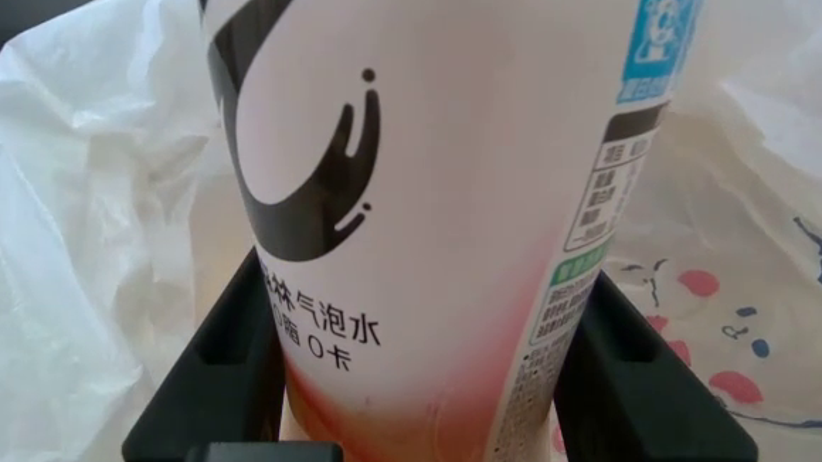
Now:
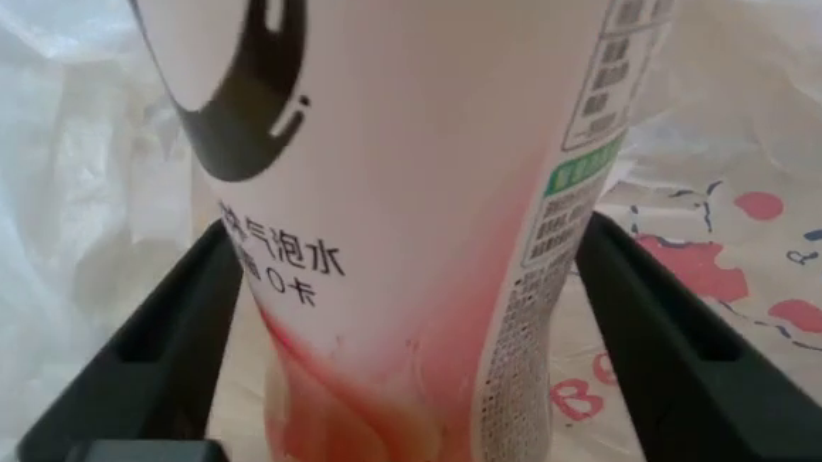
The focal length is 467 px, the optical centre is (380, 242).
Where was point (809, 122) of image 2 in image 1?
[733, 216]
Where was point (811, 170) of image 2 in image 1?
[739, 256]
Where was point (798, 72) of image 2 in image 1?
[719, 175]
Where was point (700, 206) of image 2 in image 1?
[648, 281]
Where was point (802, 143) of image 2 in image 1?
[729, 233]
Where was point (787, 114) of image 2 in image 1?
[714, 207]
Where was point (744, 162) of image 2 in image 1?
[684, 243]
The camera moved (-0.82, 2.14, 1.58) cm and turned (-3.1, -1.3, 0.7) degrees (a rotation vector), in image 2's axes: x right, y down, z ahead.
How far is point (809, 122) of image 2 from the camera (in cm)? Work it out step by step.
Same point in image 1: (733, 216)
Lens distortion: small
Without the rotation = (733, 216) rotated by (3.1, 1.3, -0.7) degrees = (751, 185)
Shift in y = 185 − 122 = 63 px
Pixels from centre = 185 − 242 = -57 px
Depth = (focal length × move down − pixels from centre × move ahead) / shift = (467 × 2.14 − (-57) × 1.58) / 63 = (999.38 − (-90.06)) / 63 = 1089.44 / 63 = 17.3 cm
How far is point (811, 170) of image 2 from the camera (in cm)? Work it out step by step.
Same point in image 1: (739, 256)
Lens distortion: small
Without the rotation = (739, 256) rotated by (3.1, 1.3, -0.7) degrees = (756, 226)
Shift in y = 226 − 170 = 56 px
Pixels from centre = 226 − 242 = -16 px
Depth = (focal length × move down − pixels from centre × move ahead) / shift = (467 × 2.14 − (-16) × 1.58) / 56 = (999.38 − (-25.28)) / 56 = 1024.66 / 56 = 18.3 cm
